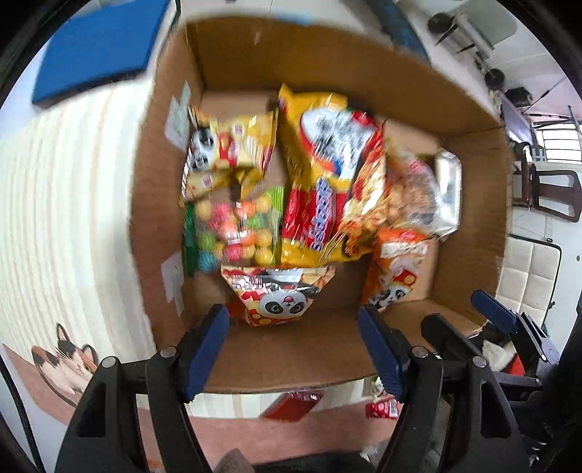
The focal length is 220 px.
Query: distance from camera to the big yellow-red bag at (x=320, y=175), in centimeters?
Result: 16.9 cm.
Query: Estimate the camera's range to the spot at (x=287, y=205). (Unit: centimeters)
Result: 19.3 cm.
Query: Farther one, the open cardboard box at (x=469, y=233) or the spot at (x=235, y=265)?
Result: The open cardboard box at (x=469, y=233).
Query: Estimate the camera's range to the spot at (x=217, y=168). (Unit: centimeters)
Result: 14.5 cm.
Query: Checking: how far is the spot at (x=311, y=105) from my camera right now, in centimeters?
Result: 17.1 cm.
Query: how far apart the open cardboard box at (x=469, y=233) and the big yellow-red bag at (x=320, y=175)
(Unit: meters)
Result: 0.218 m.
